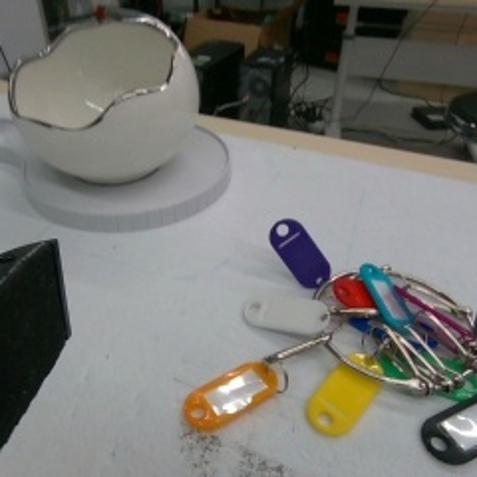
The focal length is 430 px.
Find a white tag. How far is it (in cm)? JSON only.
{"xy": [293, 315], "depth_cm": 23.2}
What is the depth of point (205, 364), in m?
0.216
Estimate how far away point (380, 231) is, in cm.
30.8
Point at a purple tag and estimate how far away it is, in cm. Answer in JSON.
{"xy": [293, 243], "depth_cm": 25.2}
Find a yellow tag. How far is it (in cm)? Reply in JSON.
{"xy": [336, 404], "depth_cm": 19.8}
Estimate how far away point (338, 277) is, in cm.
25.9
